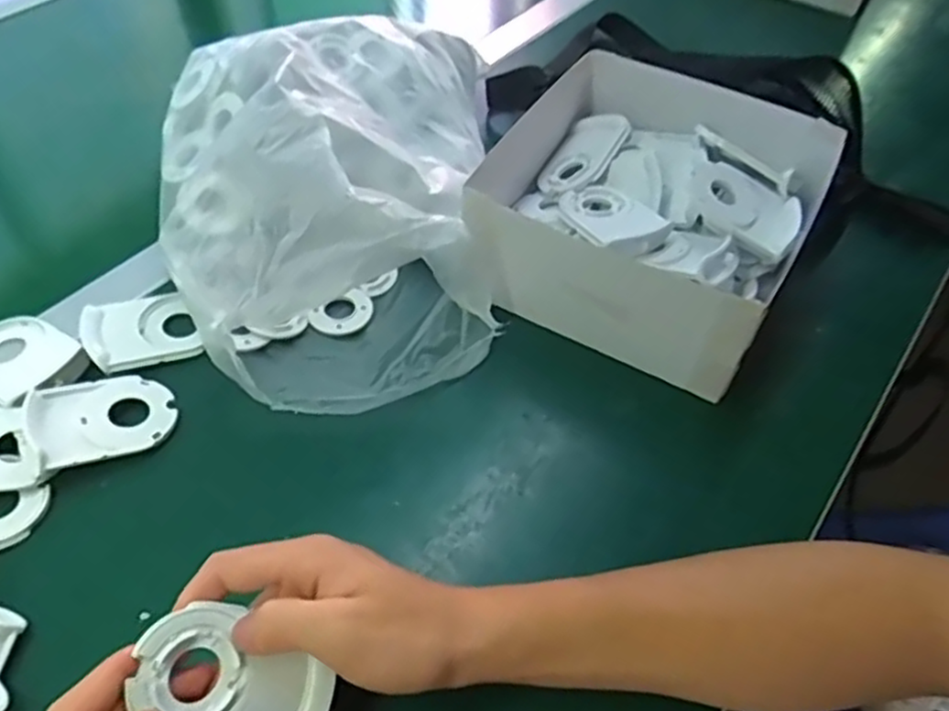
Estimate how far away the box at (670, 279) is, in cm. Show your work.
Edges: (497, 142), (789, 272)
Real size ≈ 22.7 cm
Size in the image = √((789 − 497)² + (272 − 142)²) = 320 px
Focal length ≈ 720 px
Distance from the camera = focal length × real size ÷ size in the image = 720 × 22.7 ÷ 320 = 51.1 cm
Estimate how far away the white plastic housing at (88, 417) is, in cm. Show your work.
Edges: (28, 434), (176, 407)
Real size ≈ 9.0 cm
Size in the image = √((176 − 28)² + (434 − 407)²) = 150 px
Distance from the camera = focal length × real size ÷ size in the image = 720 × 9.0 ÷ 150 = 43.2 cm
